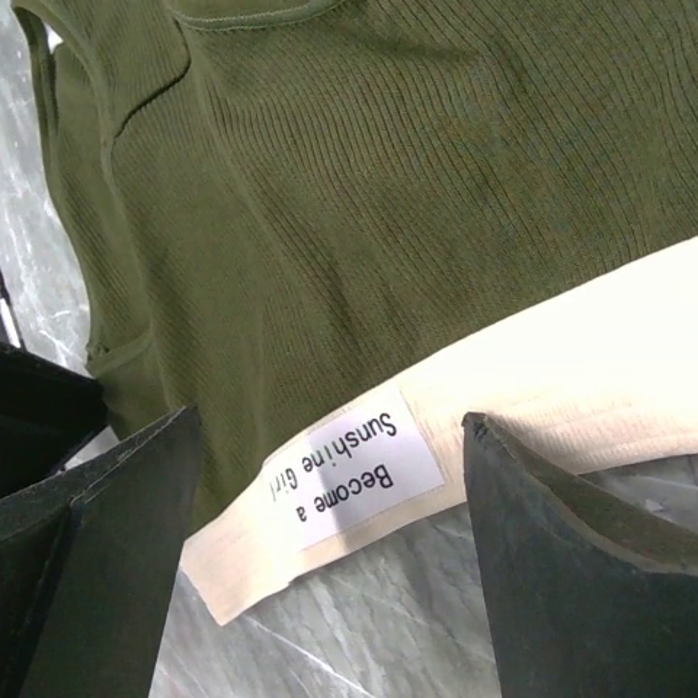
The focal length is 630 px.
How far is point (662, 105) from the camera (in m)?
0.11
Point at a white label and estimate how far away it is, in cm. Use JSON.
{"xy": [356, 466], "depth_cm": 18.4}
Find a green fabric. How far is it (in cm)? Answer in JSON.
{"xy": [352, 170], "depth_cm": 15.3}
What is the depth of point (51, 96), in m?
0.26
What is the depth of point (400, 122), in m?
0.14
